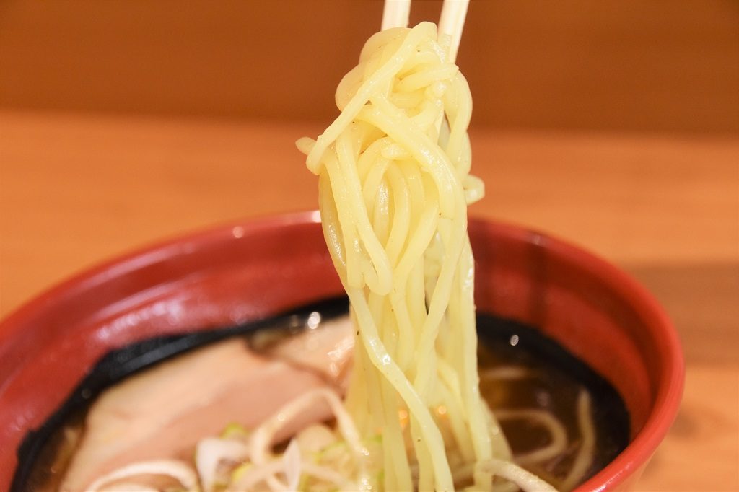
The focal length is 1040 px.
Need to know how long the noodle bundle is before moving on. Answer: Roughly 10.7 cm at its longest.
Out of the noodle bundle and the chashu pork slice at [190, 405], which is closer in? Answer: Closer: the noodle bundle
